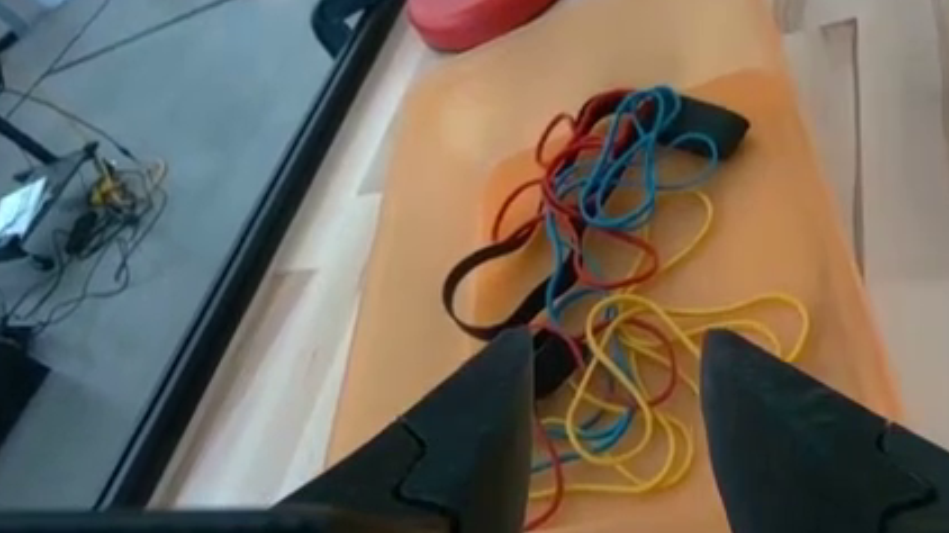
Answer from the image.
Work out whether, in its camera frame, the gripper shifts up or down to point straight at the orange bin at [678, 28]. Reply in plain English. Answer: To face the orange bin head-on, the arm should shift in its camera frame up.
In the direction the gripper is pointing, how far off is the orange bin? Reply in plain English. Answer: The fingertips would draw level with the orange bin after a forward move of 0.286 m.
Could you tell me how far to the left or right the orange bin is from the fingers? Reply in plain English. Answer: With respect to the gripper tips, the lateral displacement of the orange bin is 0.052 m to the right.
